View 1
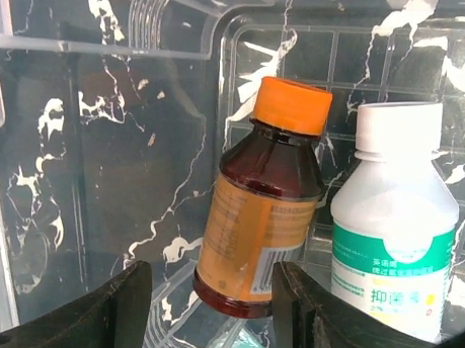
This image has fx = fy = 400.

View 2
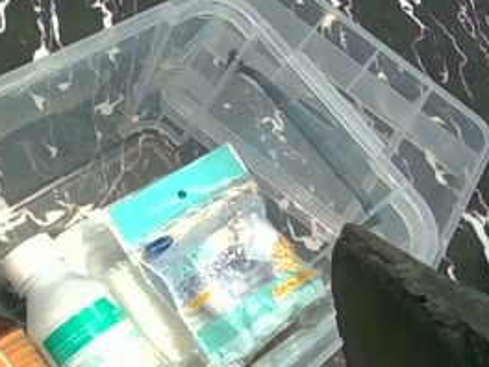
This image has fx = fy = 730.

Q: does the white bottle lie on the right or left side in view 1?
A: right
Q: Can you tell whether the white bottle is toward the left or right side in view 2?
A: left
